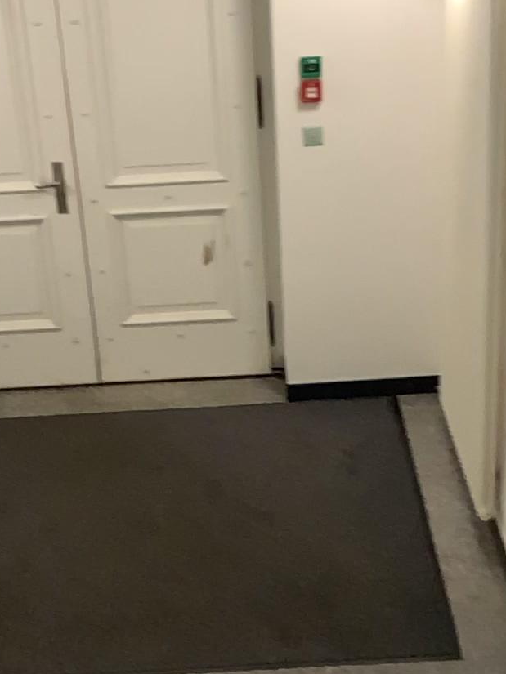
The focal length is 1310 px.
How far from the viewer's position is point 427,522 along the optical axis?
4.96 m

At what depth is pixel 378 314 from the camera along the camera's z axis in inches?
197

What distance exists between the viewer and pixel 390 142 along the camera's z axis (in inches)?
185

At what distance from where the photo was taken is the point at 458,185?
178 inches

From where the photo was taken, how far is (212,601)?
4653 millimetres

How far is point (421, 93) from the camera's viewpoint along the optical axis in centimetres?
454
